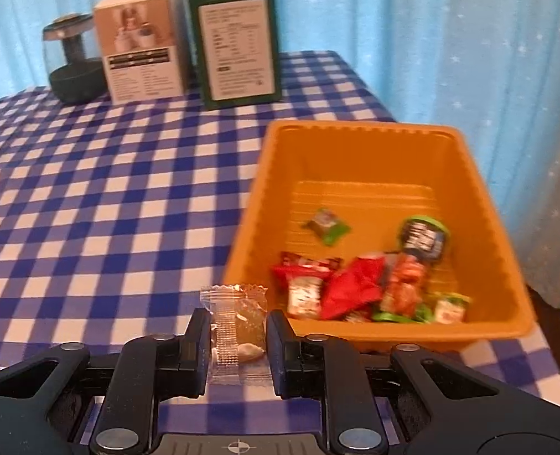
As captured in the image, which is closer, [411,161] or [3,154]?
[411,161]

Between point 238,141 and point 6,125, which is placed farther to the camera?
point 6,125

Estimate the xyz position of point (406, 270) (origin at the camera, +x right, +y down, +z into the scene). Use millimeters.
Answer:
(96, 32, 303)

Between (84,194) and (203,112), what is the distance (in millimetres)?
234

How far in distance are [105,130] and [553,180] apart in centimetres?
114.5

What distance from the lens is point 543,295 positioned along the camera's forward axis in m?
1.183

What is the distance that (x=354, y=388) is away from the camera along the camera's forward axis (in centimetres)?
7.4

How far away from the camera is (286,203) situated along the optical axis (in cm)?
41.3

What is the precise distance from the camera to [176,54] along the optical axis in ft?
2.048

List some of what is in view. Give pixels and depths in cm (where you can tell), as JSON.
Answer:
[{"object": "white box", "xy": [143, 51], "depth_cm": 61.4}, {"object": "clear-wrapped candy", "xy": [239, 325]}, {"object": "green box", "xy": [237, 40], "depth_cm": 54.9}, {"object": "dark glass jar", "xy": [72, 65]}]

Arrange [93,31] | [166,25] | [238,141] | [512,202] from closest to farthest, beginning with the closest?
[238,141] → [166,25] → [93,31] → [512,202]

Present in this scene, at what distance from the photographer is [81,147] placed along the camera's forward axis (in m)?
0.552

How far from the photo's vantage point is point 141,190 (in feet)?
1.542

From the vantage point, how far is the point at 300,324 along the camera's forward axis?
0.823ft

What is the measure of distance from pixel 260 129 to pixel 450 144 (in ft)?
0.829

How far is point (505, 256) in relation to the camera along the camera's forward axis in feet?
0.915

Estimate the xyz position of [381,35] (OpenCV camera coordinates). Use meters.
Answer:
(0.237, -0.428, 0.844)

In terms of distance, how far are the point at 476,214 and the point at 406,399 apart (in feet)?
0.977
